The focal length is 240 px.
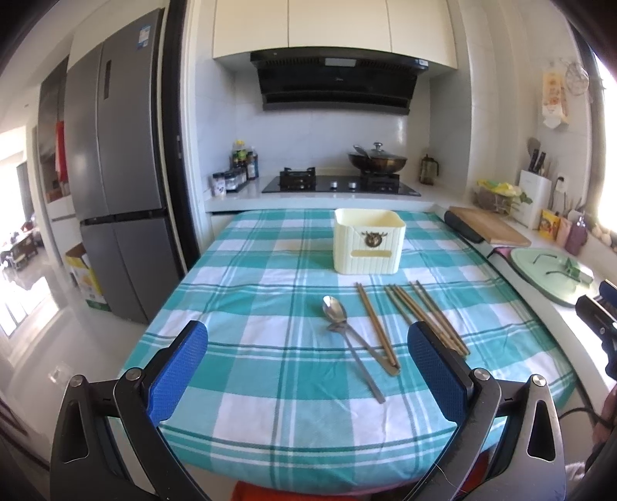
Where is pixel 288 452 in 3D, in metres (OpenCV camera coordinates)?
(-0.022, 0.235, 0.211)

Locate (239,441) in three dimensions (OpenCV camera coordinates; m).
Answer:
(-0.083, 0.231, 0.221)

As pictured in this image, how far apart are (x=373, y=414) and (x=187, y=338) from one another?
277mm

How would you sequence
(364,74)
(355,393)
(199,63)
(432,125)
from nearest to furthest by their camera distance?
1. (355,393)
2. (199,63)
3. (364,74)
4. (432,125)

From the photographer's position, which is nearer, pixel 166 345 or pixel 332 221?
pixel 166 345

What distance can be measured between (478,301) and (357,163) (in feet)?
2.968

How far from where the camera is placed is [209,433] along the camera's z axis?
0.225 meters

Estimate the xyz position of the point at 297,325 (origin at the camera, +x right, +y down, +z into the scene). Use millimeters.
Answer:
(-17, 128, 420)

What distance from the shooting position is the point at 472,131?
0.835 metres

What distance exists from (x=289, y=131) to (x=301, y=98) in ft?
0.804

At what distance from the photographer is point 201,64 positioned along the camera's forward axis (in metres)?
0.737

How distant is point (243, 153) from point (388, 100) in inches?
36.40

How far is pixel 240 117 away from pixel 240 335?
4.579 ft

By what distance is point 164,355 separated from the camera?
0.076 metres

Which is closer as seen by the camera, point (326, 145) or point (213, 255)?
point (213, 255)

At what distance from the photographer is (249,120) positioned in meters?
1.310

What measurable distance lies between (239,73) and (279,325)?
1528 millimetres

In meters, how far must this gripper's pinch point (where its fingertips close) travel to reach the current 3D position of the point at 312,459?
0.217

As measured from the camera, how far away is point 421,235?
759 mm

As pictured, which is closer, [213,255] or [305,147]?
[213,255]

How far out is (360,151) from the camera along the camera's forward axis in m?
0.916

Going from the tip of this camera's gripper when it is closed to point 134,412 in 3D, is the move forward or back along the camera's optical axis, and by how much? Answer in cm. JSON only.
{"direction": "back", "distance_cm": 8.6}

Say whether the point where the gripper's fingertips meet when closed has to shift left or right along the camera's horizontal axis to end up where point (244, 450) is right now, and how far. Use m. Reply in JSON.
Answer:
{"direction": "left", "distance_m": 0.075}

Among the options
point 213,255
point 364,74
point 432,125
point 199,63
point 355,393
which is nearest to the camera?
point 355,393

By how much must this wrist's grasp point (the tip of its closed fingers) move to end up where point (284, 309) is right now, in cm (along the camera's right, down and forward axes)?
(-4.4, 7.2, 32.9)

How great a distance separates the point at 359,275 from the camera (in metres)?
0.559

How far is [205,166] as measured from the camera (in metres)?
0.969
